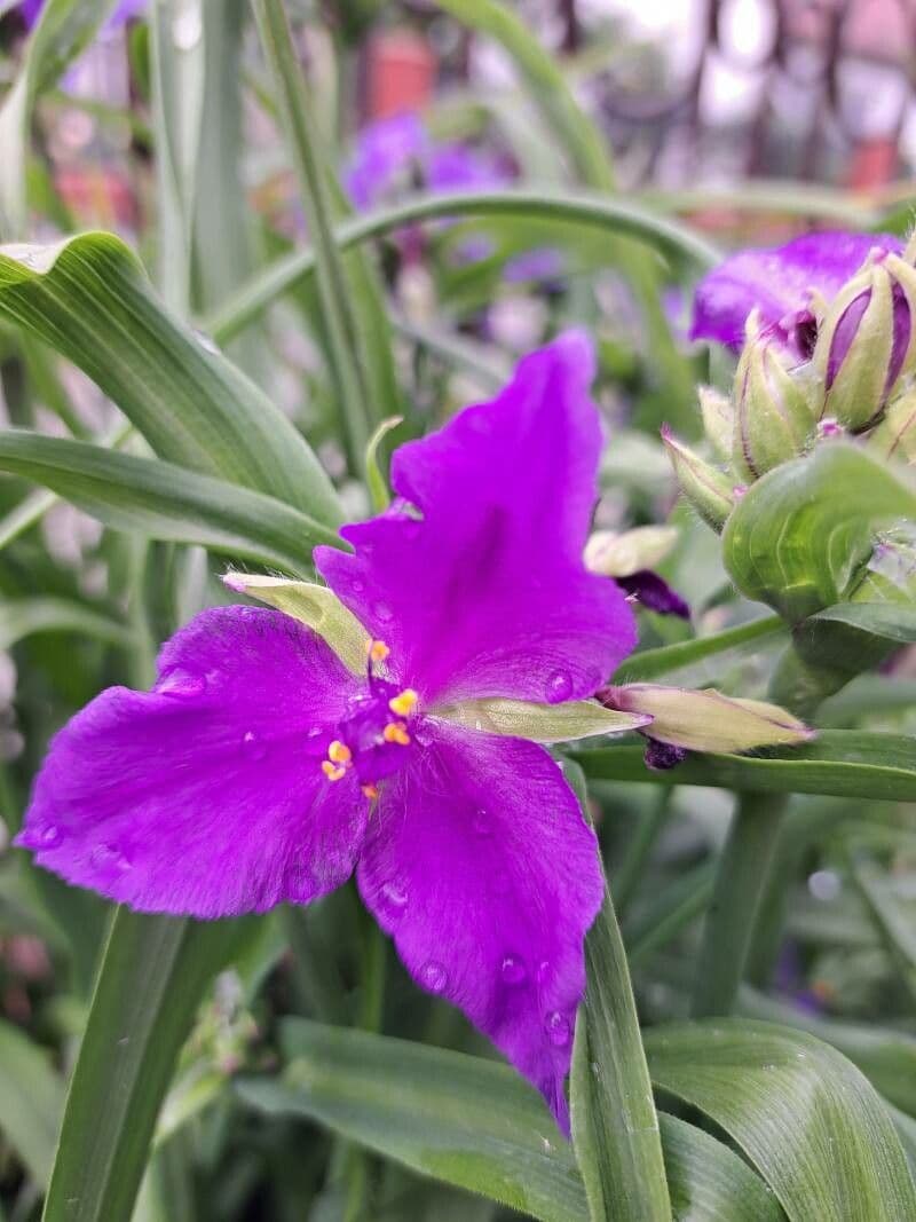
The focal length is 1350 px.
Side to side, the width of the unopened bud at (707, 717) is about 5 millimeters.
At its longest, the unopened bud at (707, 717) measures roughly 18 millimeters.
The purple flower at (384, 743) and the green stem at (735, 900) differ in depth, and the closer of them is the purple flower.
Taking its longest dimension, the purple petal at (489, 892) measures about 35 millimeters.
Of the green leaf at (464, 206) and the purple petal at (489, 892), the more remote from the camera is the green leaf.
